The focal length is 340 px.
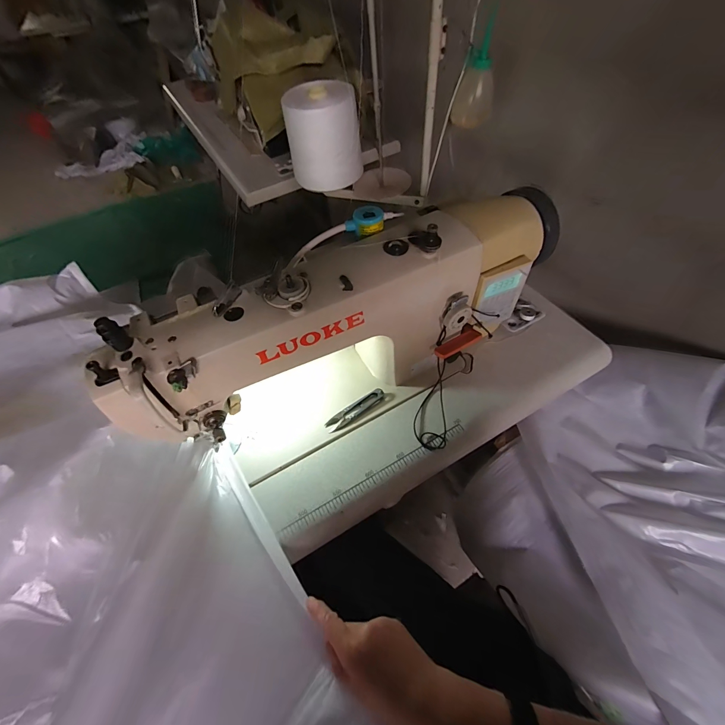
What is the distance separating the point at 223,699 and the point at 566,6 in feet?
3.945

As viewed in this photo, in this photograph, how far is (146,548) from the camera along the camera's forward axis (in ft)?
1.263

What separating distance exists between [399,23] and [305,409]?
1250 millimetres

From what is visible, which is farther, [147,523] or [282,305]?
[147,523]

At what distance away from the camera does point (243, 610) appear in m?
0.368

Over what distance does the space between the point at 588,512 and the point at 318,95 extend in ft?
3.026

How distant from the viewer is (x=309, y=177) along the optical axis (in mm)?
718

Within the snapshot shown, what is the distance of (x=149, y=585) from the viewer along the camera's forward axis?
36.3 cm

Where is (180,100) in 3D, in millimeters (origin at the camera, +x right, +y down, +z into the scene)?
(-833, -1202, 1538)

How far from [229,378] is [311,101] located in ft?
1.942

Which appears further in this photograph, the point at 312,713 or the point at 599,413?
the point at 599,413

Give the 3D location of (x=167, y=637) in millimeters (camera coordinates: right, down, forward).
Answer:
(-199, 280, 341)

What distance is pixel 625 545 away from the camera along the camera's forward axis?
1.800 ft

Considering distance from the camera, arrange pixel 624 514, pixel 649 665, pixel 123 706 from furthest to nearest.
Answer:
pixel 624 514 → pixel 649 665 → pixel 123 706

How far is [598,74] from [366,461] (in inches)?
34.86

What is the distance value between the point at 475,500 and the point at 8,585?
0.693 m

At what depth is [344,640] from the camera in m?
0.326

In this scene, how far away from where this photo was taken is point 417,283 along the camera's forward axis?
1.311 feet

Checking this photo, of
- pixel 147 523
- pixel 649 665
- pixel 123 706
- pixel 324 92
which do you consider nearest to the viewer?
pixel 123 706

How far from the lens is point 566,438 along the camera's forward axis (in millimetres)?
670

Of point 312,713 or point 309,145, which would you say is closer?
point 312,713

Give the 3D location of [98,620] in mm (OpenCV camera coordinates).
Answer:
(-267, 261, 340)

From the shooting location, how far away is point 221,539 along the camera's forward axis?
1.360 ft
